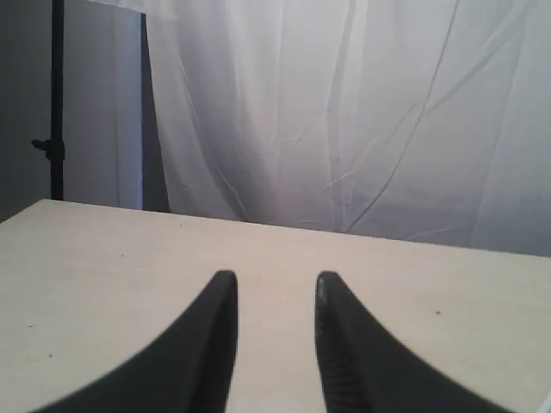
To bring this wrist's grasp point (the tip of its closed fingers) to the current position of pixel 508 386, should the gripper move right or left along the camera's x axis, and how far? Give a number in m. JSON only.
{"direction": "right", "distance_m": 0.225}

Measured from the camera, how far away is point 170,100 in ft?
2.806

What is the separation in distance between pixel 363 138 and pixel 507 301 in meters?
0.361

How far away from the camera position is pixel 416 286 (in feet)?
1.880

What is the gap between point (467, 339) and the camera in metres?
0.478

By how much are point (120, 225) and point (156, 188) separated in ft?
0.982

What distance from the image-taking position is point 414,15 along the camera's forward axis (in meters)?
0.704

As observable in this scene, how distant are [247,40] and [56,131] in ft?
1.249

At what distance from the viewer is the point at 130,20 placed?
805 mm

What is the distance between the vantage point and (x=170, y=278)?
52.4 cm

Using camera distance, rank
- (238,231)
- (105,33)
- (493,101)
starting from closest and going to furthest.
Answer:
1. (238,231)
2. (493,101)
3. (105,33)

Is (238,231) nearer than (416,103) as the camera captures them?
Yes

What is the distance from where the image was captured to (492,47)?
70.7 centimetres

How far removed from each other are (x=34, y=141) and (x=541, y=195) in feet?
3.027

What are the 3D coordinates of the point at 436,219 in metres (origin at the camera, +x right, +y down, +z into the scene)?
(0.314, 0.063, 0.825)

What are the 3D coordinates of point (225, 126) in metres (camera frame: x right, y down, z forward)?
(-0.095, -0.120, 0.840)

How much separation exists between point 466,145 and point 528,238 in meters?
0.222

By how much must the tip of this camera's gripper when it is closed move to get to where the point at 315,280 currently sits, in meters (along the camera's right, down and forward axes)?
(0.053, 0.091, 0.440)

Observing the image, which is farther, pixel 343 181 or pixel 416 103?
pixel 343 181

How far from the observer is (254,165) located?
851 mm

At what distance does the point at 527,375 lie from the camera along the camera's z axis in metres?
0.431

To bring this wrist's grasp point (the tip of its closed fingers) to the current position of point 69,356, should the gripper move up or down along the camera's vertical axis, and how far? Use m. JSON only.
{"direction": "down", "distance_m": 0.121}

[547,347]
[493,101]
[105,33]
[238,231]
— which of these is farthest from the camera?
[105,33]

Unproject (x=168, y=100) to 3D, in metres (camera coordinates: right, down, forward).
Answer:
(-0.213, -0.176, 0.857)

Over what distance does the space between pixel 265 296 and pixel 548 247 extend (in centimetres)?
61.0

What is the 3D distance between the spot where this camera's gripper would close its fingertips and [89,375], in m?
0.325

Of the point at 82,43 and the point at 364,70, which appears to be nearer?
the point at 364,70
